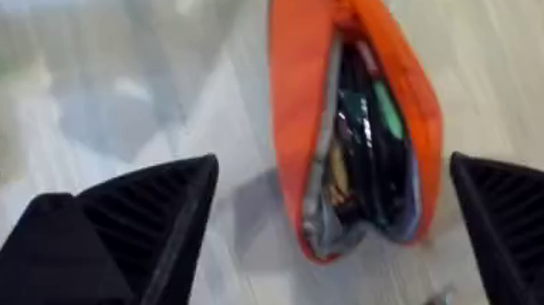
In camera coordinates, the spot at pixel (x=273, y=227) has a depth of 0.40 meters.
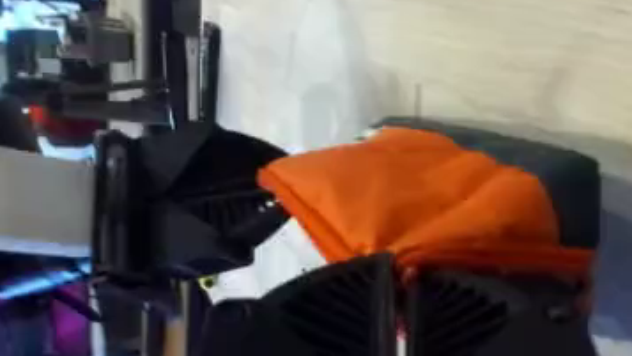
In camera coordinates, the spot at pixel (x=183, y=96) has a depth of 0.84 meters.
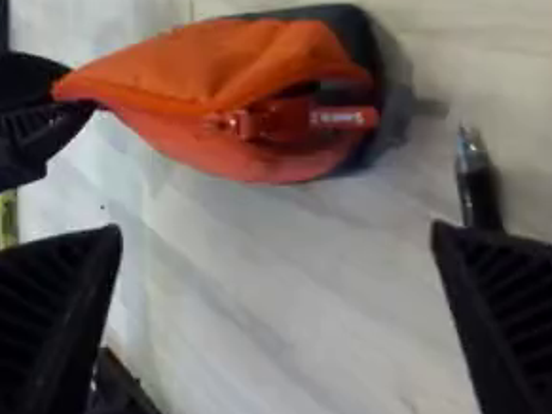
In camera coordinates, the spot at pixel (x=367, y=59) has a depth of 0.31 meters.
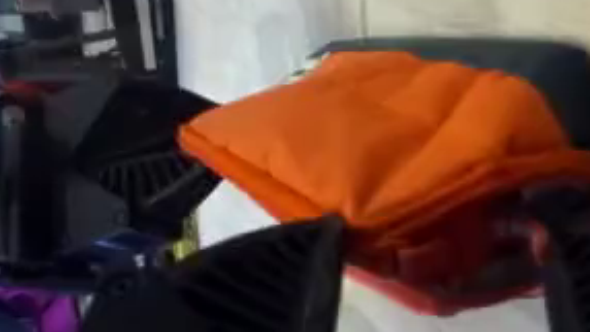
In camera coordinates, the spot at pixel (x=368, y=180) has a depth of 0.21 meters.
